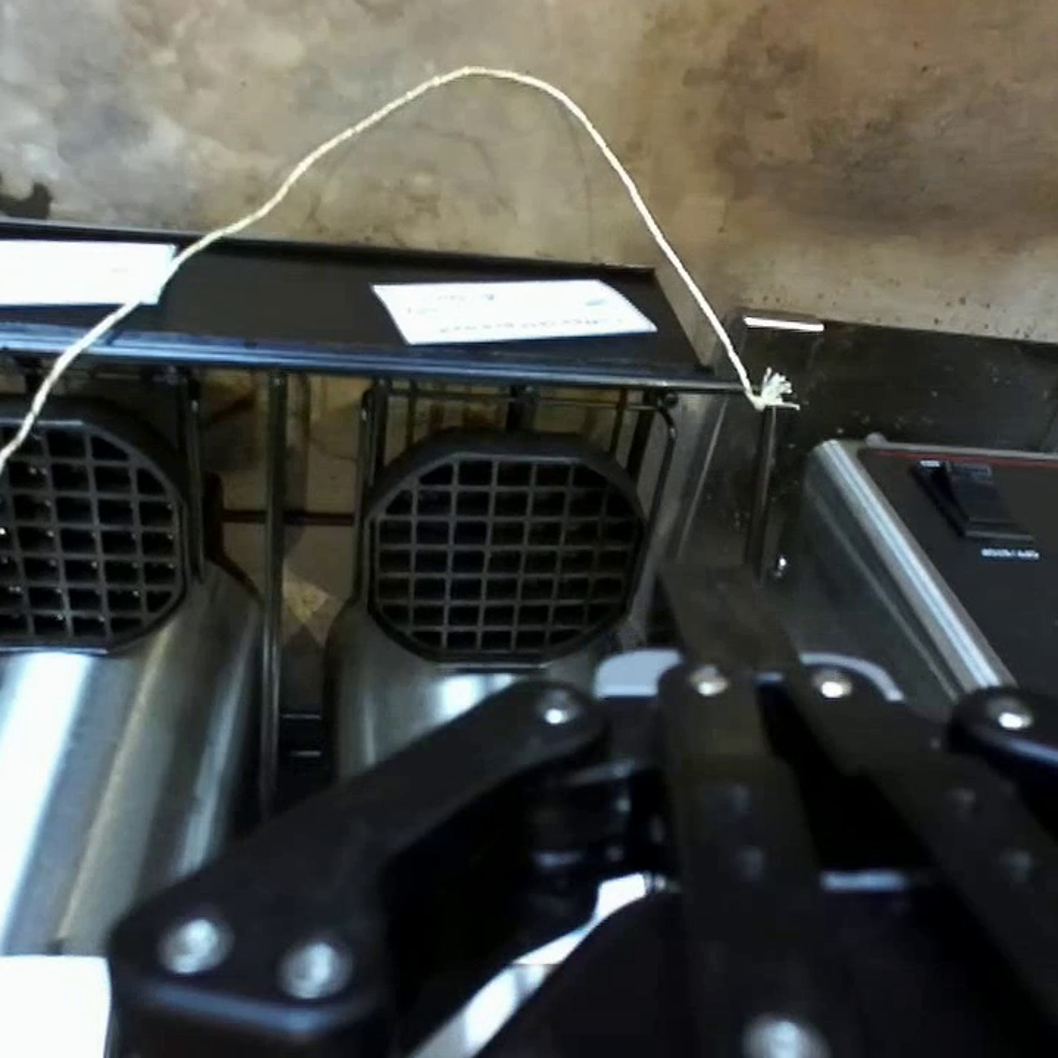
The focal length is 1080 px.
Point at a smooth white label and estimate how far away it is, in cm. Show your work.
Position in the image: (448, 313)
Endpoints: (390, 314), (637, 308)
Apparent size = √((637 - 390)² + (314 - 308)²) = 247 px
True size ≈ 9.4 cm
Depth = focal length · true size / apparent size = 1080 · 9.4 / 247 = 41.1 cm
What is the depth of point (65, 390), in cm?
37.7
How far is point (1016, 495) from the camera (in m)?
0.355
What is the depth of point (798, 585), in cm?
38.2
